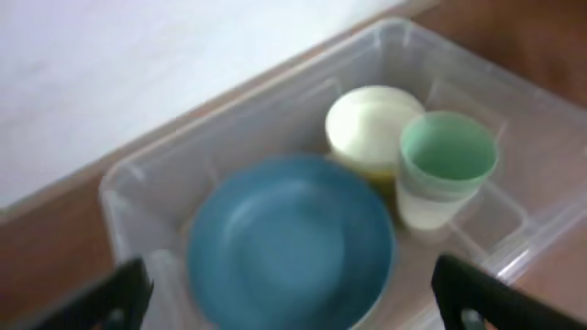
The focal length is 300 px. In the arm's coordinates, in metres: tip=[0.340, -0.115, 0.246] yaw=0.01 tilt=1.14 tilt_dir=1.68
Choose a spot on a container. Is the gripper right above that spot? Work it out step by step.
Container: at (248, 104)
Going straight down, the gripper lands: below the picture
Error right in the picture ≈ -0.075 m
Error up in the picture ≈ 0.227 m
Picture right, in the arm's axes = (cos(yaw), sin(yaw)) = (cos(0.01), sin(0.01)) = (1.000, 0.010)
Picture up, in the arm's axes = (-sin(yaw), cos(yaw)) = (-0.010, 1.000)
Move = error right * picture right + error up * picture up = -0.075 * (1.000, 0.010) + 0.227 * (-0.010, 1.000) = (-0.077, 0.226) m
Goal = tip + move = (0.340, -0.115) + (-0.077, 0.226) = (0.263, 0.111) m
Distance to move = sqrt((-0.077)^2 + 0.226^2) = 0.239 m
Lined up (within 0.02 m)? 0.239 >= 0.02, so no
